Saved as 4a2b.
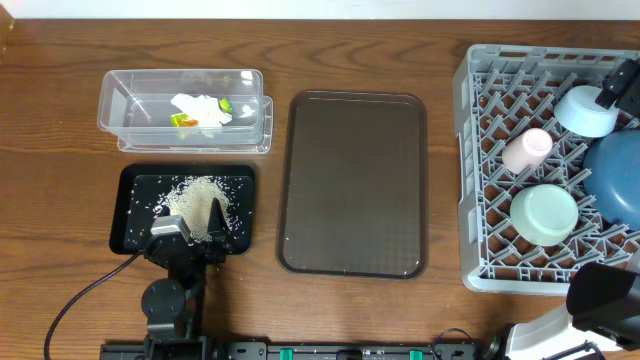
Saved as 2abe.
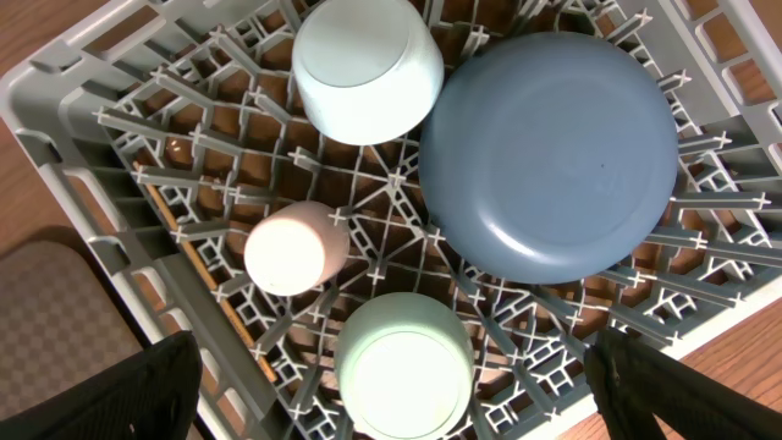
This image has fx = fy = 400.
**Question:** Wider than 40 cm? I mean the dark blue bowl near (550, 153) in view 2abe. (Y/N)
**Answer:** N

